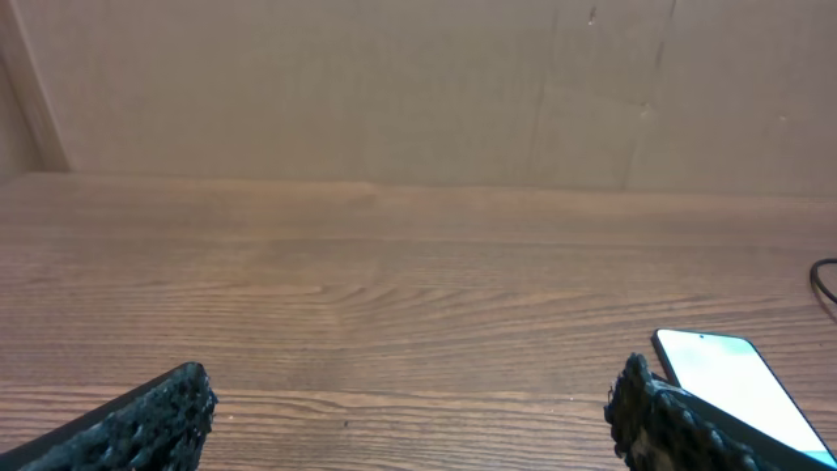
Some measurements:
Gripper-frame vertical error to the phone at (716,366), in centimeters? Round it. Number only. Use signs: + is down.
16
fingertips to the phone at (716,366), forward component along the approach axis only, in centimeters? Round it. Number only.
17
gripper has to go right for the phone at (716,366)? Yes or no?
Yes
